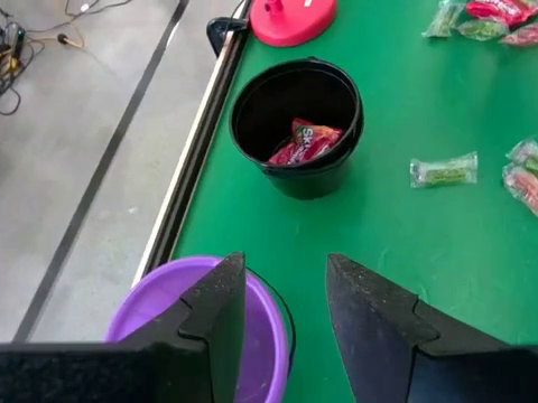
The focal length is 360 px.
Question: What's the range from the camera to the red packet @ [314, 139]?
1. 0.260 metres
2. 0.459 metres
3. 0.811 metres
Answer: 2. 0.459 metres

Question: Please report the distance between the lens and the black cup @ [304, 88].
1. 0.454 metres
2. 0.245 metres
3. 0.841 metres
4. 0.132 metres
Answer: 1. 0.454 metres

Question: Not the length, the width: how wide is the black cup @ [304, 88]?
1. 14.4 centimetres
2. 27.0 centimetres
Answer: 1. 14.4 centimetres

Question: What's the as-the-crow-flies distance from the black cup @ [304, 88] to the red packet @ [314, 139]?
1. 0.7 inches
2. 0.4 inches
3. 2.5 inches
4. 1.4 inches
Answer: 3. 2.5 inches

